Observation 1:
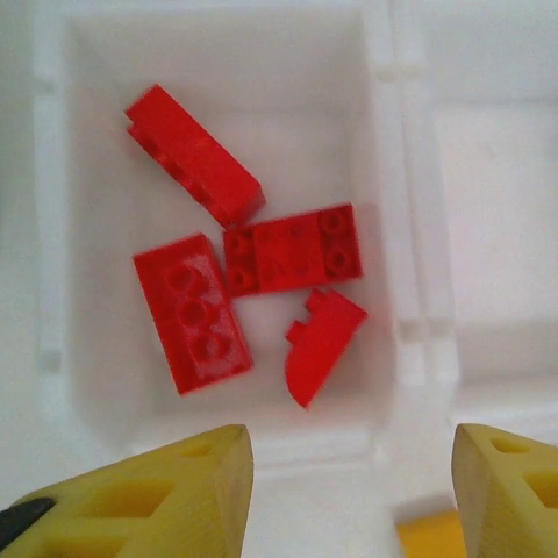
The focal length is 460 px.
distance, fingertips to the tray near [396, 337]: 5.9 cm
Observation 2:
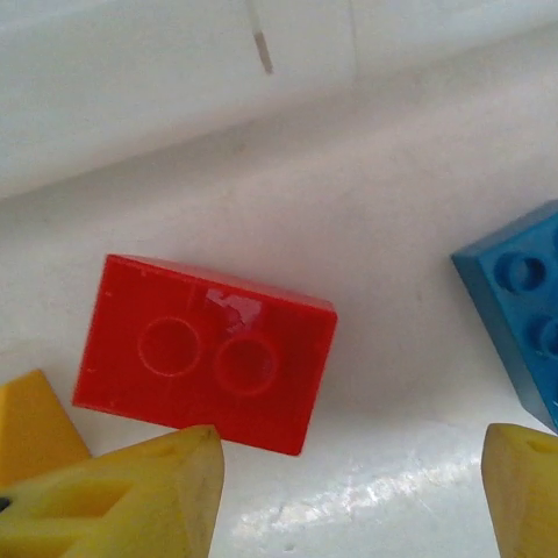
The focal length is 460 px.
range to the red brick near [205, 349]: 9.3 cm
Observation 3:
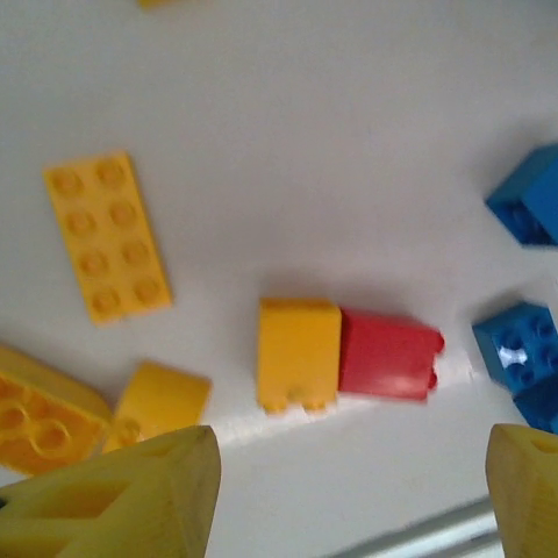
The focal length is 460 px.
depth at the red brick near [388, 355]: 18.4 cm
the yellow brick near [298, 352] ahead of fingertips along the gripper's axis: 7.7 cm
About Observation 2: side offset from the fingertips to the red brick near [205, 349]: left: 3.0 cm
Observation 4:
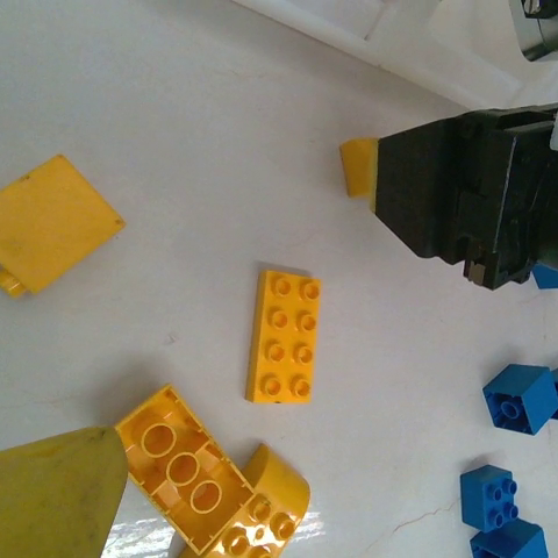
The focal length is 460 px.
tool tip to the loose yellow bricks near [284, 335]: 13.5 cm
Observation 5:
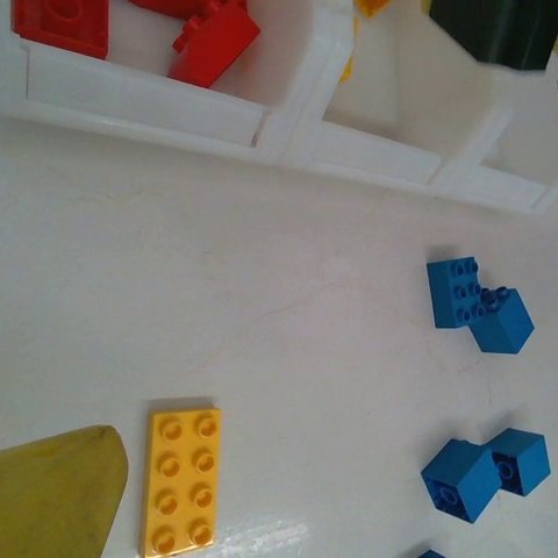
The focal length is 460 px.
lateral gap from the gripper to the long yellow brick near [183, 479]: left: 7.6 cm
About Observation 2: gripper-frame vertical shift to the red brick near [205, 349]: up: 1.9 cm
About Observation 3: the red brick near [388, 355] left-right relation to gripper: right
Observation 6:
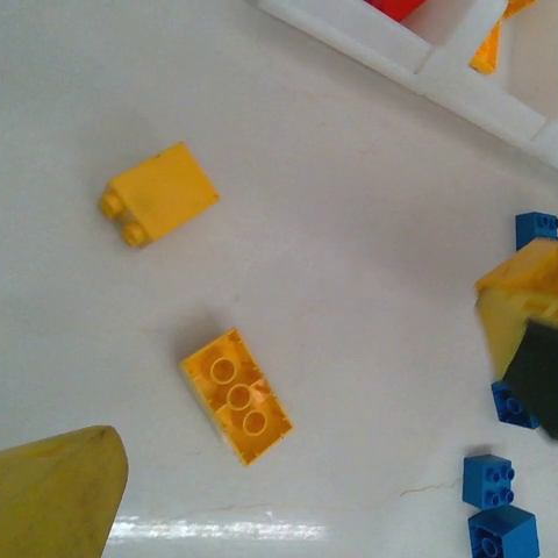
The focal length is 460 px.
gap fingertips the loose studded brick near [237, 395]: 14.6 cm
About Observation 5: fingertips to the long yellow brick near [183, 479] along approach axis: 7.8 cm
